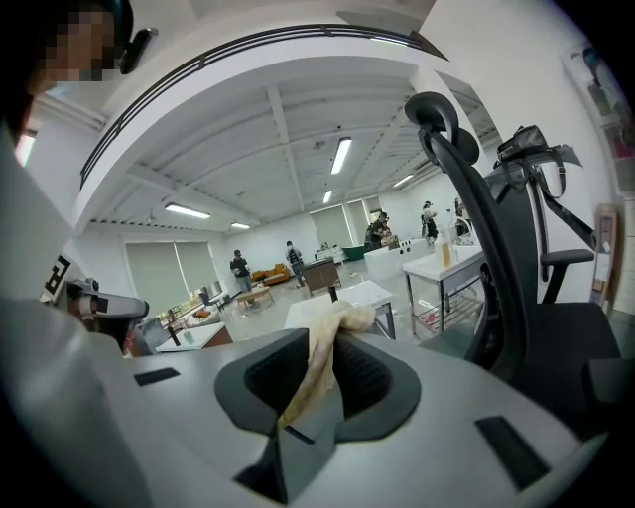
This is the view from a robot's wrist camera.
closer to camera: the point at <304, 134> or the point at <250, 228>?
The point at <304, 134>.
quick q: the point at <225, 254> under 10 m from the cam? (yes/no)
Yes.
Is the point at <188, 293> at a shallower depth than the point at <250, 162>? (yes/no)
No.
